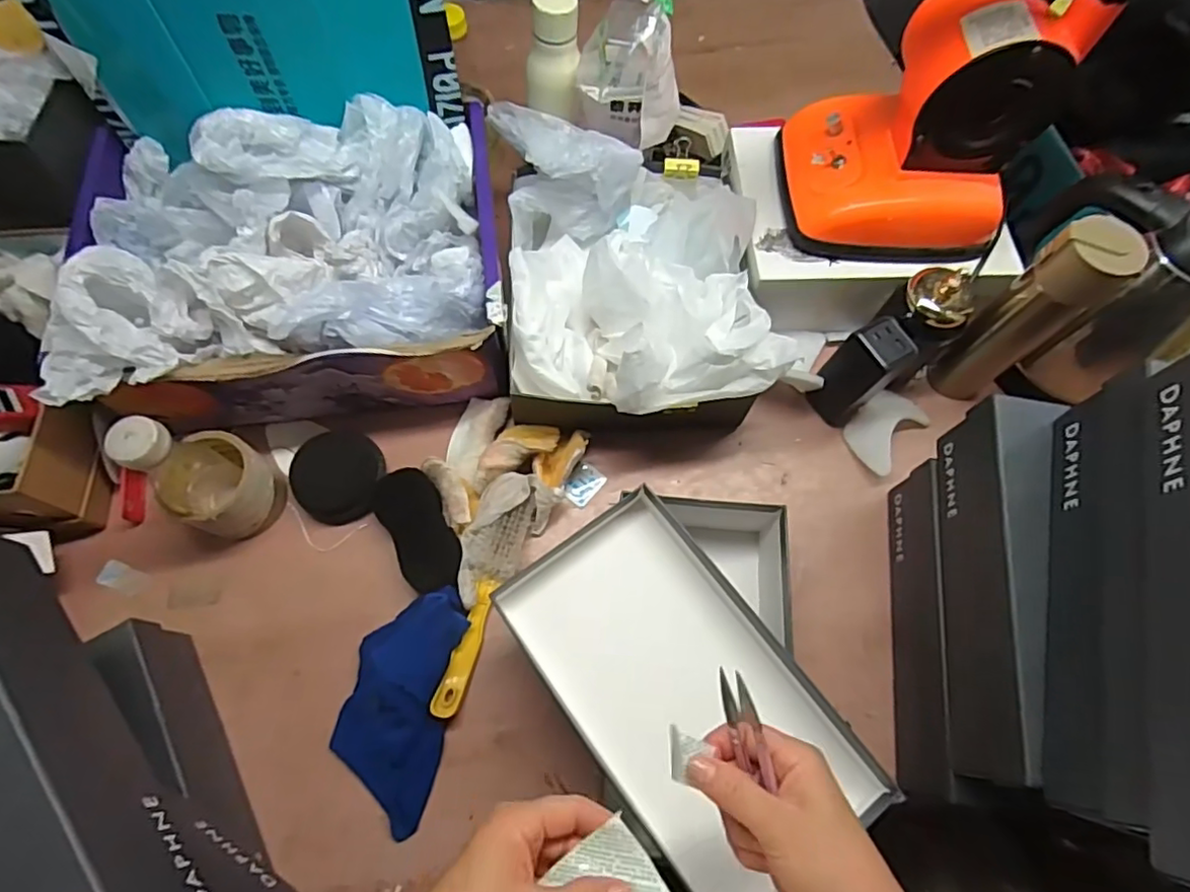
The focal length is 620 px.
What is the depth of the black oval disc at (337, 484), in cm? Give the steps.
Endpoints: (288, 473), (386, 473)
True size ≈ 10.3 cm
Size in pixels = 386 − 288 = 98 px
Depth = focal length × true size ÷ size in pixels = 620 × 10.3 ÷ 98 = 65.2 cm
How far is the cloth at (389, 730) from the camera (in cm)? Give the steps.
Endpoints: (453, 588), (384, 811)
True size ≈ 21.4 cm
Size in pixels = √((453 − 384)² + (811 − 588)²) = 233 px
Depth = focal length × true size ÷ size in pixels = 620 × 21.4 ÷ 233 = 56.9 cm
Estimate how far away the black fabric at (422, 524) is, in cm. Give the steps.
Endpoints: (393, 471), (446, 587)
True size ≈ 12.9 cm
Size in pixels = √((446 − 393)² + (587 − 471)²) = 128 px
Depth = focal length × true size ÷ size in pixels = 620 × 12.9 ÷ 128 = 62.5 cm
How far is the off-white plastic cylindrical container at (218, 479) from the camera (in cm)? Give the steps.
Endpoints: (170, 450), (272, 524)
True size ≈ 12.3 cm
Size in pixels = √((272 − 170)² + (524 − 450)²) = 126 px
Depth = focal length × true size ÷ size in pixels = 620 × 12.3 ÷ 126 = 60.5 cm
